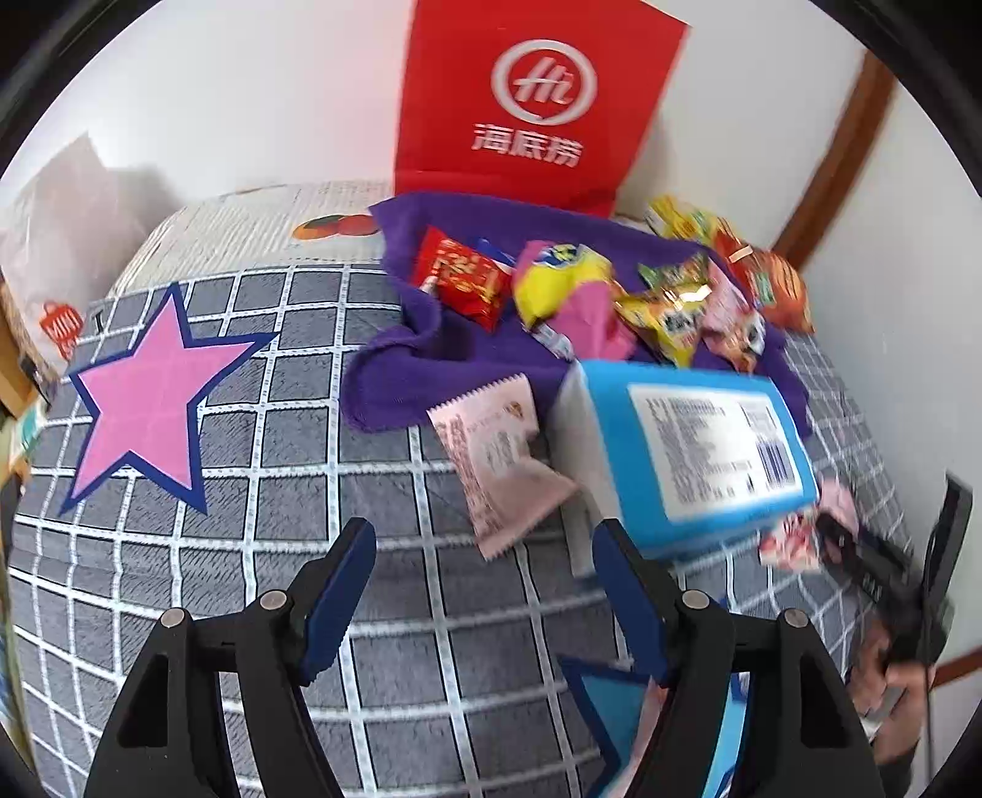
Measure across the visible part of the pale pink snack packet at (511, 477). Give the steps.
Actual size ~ 6.6 cm
Edges: (474, 391), (532, 527)
Size in the image = sqrt((532 - 474)**2 + (527 - 391)**2) = 148 px
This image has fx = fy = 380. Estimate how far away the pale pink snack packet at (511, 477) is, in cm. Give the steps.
Depth = focal length * actual size / size in the image = 380 * 6.6 / 148 = 16.9 cm
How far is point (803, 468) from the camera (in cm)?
16.3
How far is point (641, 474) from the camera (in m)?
0.14
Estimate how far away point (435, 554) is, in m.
0.16
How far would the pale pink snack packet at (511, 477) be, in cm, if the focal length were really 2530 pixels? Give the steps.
Depth = focal length * actual size / size in the image = 2530 * 6.6 / 148 = 112.8 cm
